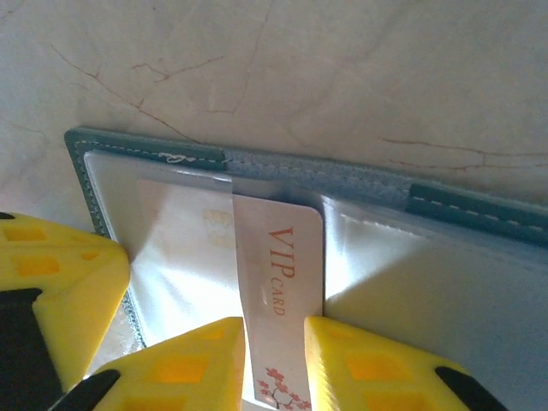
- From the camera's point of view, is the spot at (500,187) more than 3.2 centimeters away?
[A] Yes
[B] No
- [A] Yes
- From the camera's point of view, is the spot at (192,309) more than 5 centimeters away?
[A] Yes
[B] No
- [A] Yes
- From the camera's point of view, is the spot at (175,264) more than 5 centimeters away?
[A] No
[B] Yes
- [B] Yes
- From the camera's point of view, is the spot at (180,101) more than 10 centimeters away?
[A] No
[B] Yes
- [A] No
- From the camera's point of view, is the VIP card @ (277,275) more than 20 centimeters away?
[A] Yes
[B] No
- [B] No
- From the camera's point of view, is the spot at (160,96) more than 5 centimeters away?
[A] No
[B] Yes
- [B] Yes
